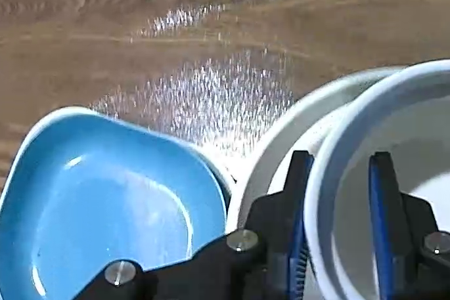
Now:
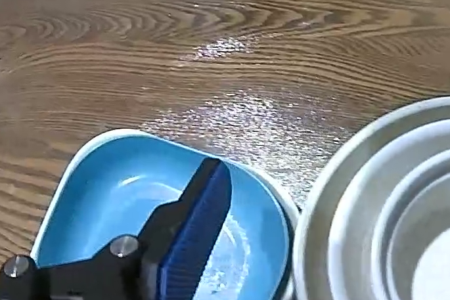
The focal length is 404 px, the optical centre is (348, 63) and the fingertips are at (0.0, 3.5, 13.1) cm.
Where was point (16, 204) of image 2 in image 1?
out of view
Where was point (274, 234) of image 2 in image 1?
[214, 213]
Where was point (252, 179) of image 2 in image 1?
[193, 157]
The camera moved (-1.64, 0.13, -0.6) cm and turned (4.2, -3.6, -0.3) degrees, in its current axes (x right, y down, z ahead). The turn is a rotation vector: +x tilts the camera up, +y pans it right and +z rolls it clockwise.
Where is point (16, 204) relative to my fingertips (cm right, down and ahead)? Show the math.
Same point in image 1: out of view, so can't triangulate
Depth by eye ≈ 19.6 cm
Right of the camera ≈ -23.0 cm
Down from the camera ≈ 9.8 cm
Offset = (right, down, depth) − fingertips = (-23.0, 9.8, 19.6) − (0.0, 3.5, 13.1) = (-23.0, 6.3, 6.5) cm
Between the fingers? no
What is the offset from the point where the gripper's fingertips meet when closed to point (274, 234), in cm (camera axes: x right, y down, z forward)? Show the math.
Same point in image 1: (214, 213)
Lens distortion: too large to triangulate
Depth by eye ≈ 16.9 cm
Right of the camera ≈ -3.4 cm
Down from the camera ≈ 7.7 cm
Offset = (right, down, depth) − fingertips = (-3.4, 7.7, 16.9) − (0.0, 3.5, 13.1) = (-3.4, 4.2, 3.8) cm
Between the fingers? no
